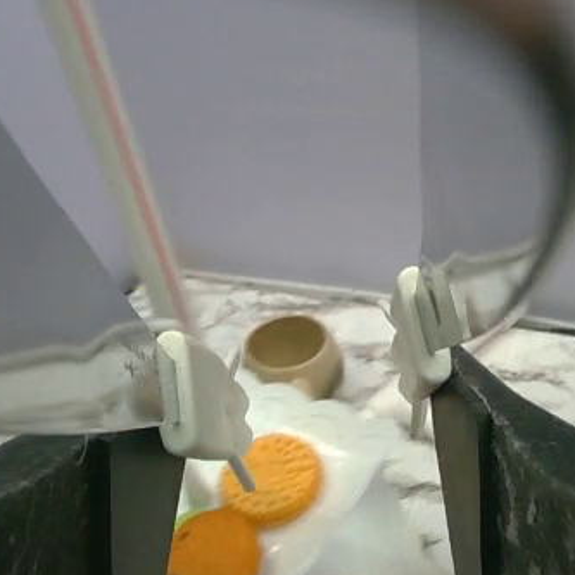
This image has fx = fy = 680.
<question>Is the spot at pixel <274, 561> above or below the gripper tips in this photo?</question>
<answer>below</answer>
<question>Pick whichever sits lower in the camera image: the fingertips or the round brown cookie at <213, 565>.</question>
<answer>the round brown cookie at <213, 565></answer>
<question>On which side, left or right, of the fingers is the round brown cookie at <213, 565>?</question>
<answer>left</answer>
